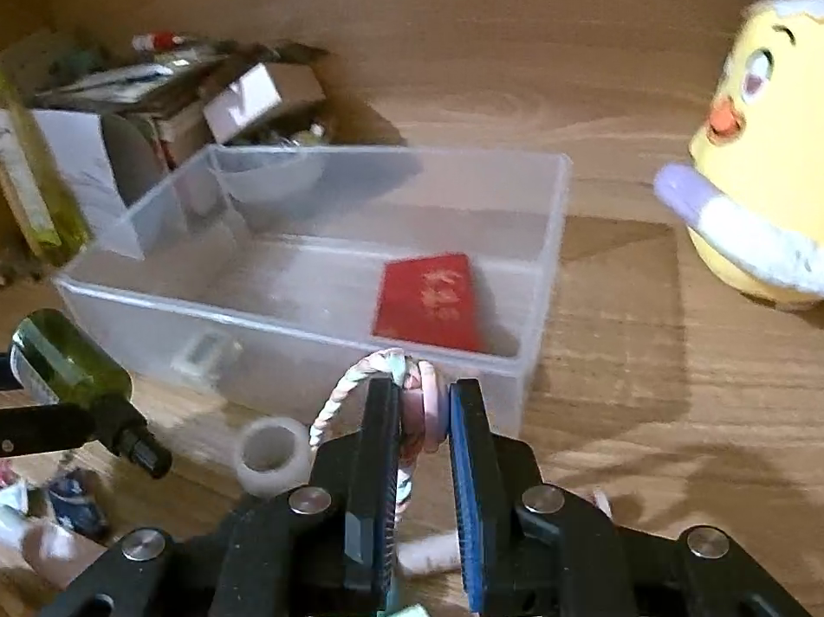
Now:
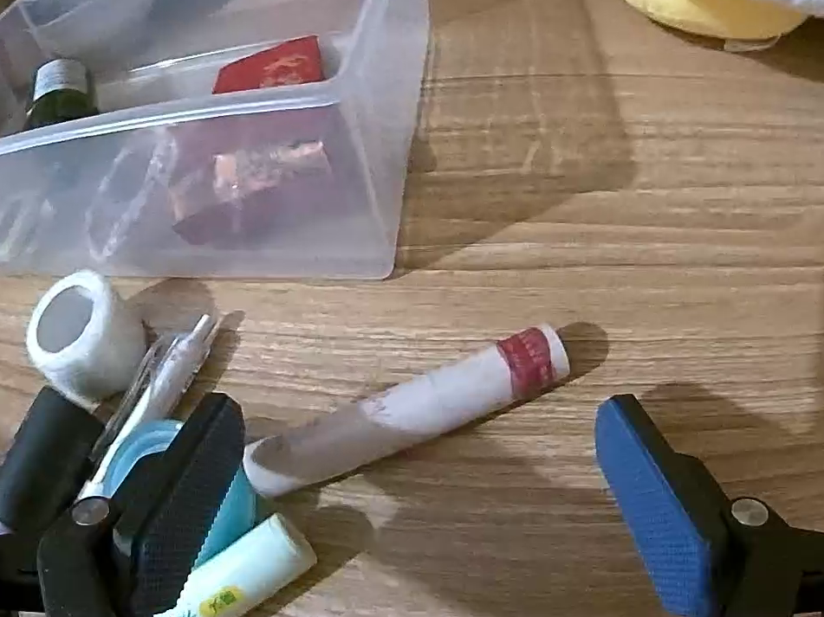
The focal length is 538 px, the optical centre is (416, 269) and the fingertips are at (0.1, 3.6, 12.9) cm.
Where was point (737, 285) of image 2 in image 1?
[743, 497]
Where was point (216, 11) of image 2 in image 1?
[377, 198]
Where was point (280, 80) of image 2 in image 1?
[439, 296]
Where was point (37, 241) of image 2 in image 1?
[221, 373]
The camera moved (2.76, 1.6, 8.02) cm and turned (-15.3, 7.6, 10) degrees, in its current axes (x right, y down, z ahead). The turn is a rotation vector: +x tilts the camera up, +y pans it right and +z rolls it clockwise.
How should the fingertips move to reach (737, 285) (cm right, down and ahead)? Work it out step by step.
Match in image 1: (743, 497)
Lens distortion: too large to triangulate
Depth by eye ≈ 14.1 cm
Right of the camera ≈ 9.7 cm
Down from the camera ≈ 0.5 cm
From the fingertips = (right, down, depth) − fingertips = (9.7, 0.5, 14.1) − (0.1, 3.6, 12.9) = (9.6, -3.1, 1.2) cm
Between the fingers? no
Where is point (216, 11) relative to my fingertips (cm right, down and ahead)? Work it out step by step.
Match in image 1: (377, 198)
Lens distortion: too large to triangulate
Depth by eye ≈ 24.7 cm
Right of the camera ≈ -10.6 cm
Down from the camera ≈ -13.7 cm
From the fingertips = (right, down, depth) − fingertips = (-10.6, -13.7, 24.7) − (0.1, 3.6, 12.9) = (-10.7, -17.3, 11.8) cm
Between the fingers? no
